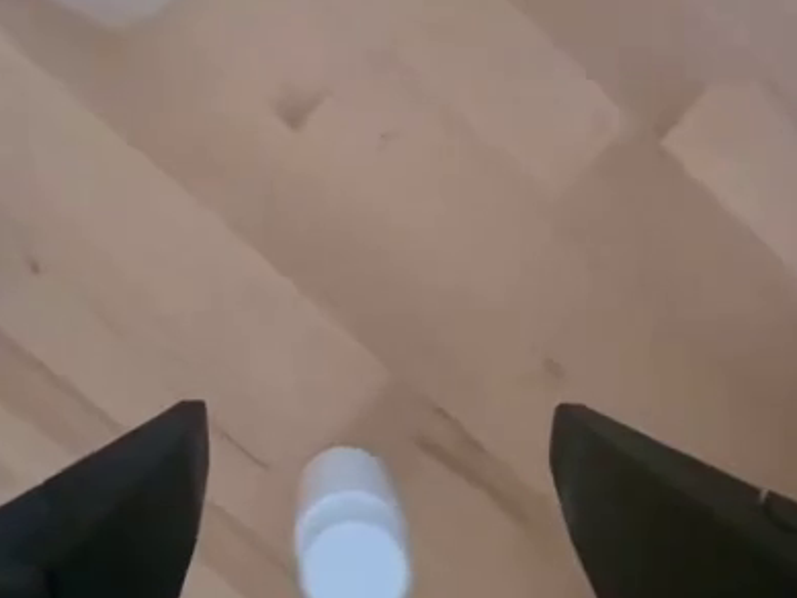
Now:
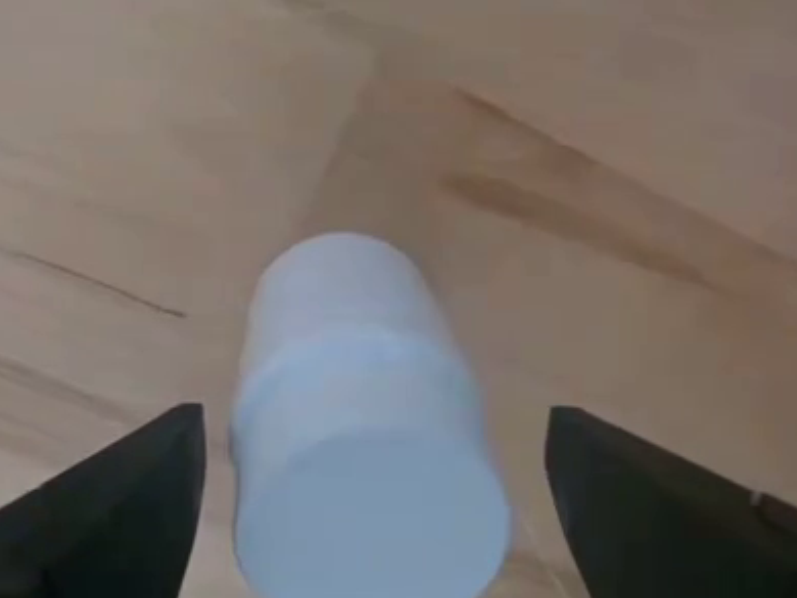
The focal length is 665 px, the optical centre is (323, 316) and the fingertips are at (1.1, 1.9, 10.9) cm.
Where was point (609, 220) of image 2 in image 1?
[488, 479]
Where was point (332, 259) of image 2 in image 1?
[355, 459]
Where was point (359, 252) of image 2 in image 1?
[360, 458]
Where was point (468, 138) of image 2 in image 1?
[425, 421]
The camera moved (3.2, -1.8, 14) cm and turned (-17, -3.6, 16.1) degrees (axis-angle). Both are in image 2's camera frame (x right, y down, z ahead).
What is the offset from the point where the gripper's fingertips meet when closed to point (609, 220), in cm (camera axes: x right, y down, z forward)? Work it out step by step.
In image 1: (488, 479)
Lens distortion: small
Corrected for the turn = (488, 479) rotated by (17, 3.6, -16.1) degrees = (541, 224)
Parallax in x = 541 − 609 = -68 px
Pixels from centre = 541 − 323 = 218 px
Depth = (focal length × move right − pixels from centre × move ahead) / parallax = (665 × 3.2 − 218 × 14) / (-68) = (2128 − 3052) / (-68) = -924 / (-68) = 13.6 cm
Right of the camera = (x − centre x) × depth / focal length = (609 − 323) × 13.6 / 665 = 5.8 cm
Down from the camera = (y − centre y) × depth / focal length = (220 − 316) × 13.6 / 665 = -2.0 cm
From the fingertips = (right, down, depth) − fingertips = (5.8, -2.0, 13.6) − (1.1, 1.9, 10.9) = (4.7, -3.9, 2.7) cm
Between the fingers? no
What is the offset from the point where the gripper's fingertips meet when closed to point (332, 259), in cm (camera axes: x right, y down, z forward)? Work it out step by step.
In image 1: (355, 459)
Lens distortion: small
Corrected for the turn = (355, 459) rotated by (17, 3.6, -16.1) degrees = (407, 242)
Parallax in x = 407 − 332 = 75 px
Pixels from centre = 407 − 323 = 84 px
Depth = (focal length × move right − pixels from centre × move ahead) / parallax = (665 × 3.2 − 84 × 14) / 75 = (2128 − 1176) / 75 = 952 / 75 = 12.7 cm
Right of the camera = (x − centre x) × depth / focal length = (332 − 323) × 12.7 / 665 = 0.2 cm
Down from the camera = (y − centre y) × depth / focal length = (259 − 316) × 12.7 / 665 = -1.1 cm
From the fingertips = (right, down, depth) − fingertips = (0.2, -1.1, 12.7) − (1.1, 1.9, 10.9) = (-0.9, -3.0, 1.8) cm
Between the fingers? no
